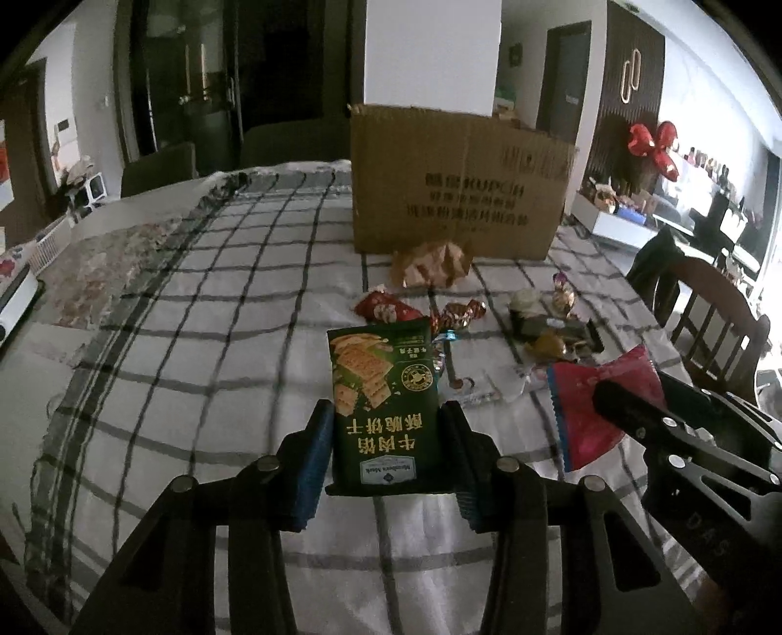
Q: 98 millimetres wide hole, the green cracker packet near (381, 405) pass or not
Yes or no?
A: yes
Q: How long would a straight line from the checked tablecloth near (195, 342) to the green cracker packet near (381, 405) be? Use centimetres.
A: My estimate is 19.0 centimetres.
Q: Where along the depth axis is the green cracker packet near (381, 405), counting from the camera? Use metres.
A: Roughly 0.116 metres from the viewpoint.
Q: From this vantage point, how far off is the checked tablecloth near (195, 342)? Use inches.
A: I'd say 8.5 inches.
